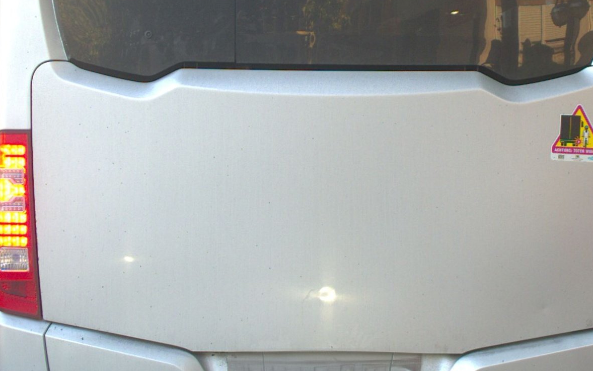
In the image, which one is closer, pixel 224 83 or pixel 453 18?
pixel 453 18

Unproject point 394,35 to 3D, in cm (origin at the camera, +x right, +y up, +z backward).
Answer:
(35, 53, -618)

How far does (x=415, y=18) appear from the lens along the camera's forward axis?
621 centimetres

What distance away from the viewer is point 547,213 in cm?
624

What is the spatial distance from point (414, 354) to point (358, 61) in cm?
107

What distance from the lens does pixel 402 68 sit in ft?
20.4

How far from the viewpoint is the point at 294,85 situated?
20.4 feet

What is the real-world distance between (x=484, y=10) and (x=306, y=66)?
0.67 meters

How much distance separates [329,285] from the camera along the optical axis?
20.4ft

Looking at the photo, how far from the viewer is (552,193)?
626cm

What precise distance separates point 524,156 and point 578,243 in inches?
14.6

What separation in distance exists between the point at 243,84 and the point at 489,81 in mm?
889

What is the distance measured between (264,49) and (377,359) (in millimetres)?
1186

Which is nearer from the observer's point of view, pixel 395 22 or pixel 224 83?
pixel 395 22

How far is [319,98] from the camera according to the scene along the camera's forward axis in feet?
20.3

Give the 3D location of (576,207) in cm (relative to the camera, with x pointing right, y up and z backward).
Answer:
(101, -8, -625)

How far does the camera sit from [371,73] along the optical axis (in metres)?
6.24

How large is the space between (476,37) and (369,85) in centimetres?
43

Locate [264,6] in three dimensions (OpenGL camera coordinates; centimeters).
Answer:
(-12, 64, -619)

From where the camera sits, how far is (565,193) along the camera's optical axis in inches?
246
